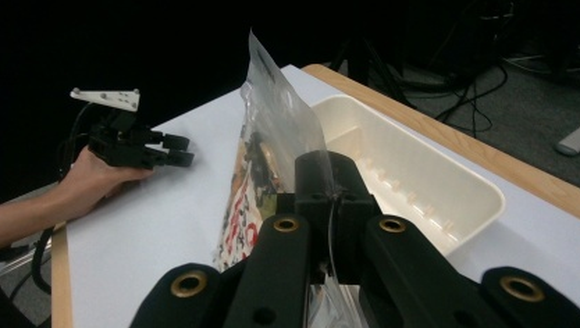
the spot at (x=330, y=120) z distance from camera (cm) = 40.8
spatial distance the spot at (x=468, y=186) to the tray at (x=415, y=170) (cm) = 6.2
